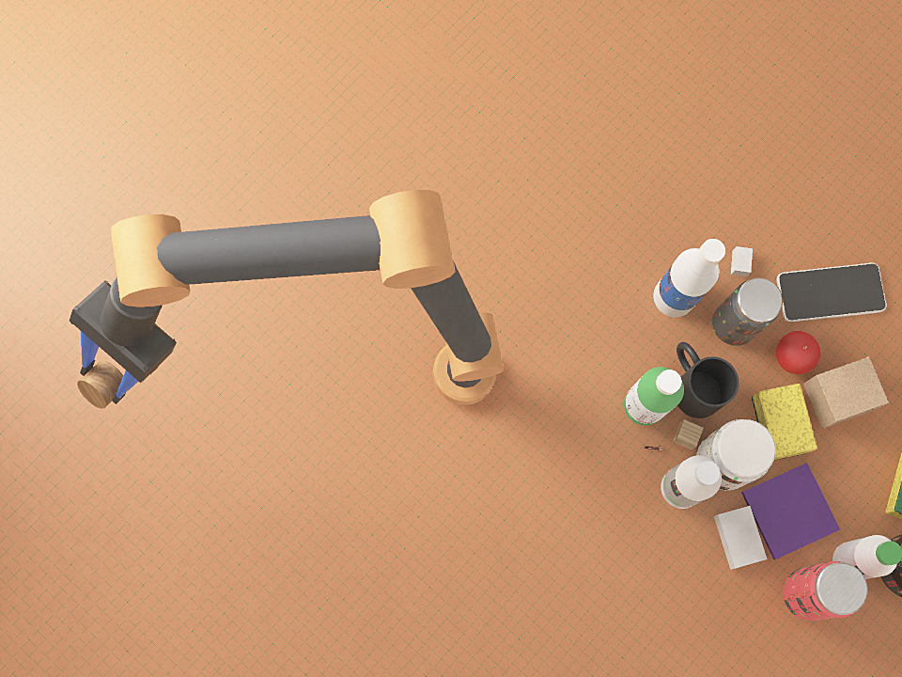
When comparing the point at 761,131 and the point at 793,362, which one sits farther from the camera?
the point at 761,131

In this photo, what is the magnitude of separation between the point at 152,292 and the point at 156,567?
65.3 centimetres

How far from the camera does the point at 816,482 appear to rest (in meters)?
1.952

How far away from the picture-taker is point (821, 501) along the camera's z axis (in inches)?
76.63

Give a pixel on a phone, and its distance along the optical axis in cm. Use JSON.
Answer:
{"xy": [832, 292], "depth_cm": 201.5}

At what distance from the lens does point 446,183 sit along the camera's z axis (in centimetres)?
202.6

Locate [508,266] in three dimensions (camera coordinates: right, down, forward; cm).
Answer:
(8.1, -10.1, 200.4)

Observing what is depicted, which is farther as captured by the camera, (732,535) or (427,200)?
(732,535)

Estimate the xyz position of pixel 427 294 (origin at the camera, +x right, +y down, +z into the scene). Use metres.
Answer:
(-0.023, -0.043, 1.391)

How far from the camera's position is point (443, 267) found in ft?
4.125

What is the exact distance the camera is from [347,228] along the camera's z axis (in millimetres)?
1279

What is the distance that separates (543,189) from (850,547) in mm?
648

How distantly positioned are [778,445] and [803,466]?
2.31 inches

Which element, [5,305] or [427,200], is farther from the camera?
[5,305]

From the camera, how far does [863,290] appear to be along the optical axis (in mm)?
2019

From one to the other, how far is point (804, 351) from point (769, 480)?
0.600 feet

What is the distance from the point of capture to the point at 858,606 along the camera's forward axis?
178.0 cm

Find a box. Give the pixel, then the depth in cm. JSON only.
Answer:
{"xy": [846, 392], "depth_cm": 192.9}

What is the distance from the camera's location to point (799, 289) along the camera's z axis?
201.4cm
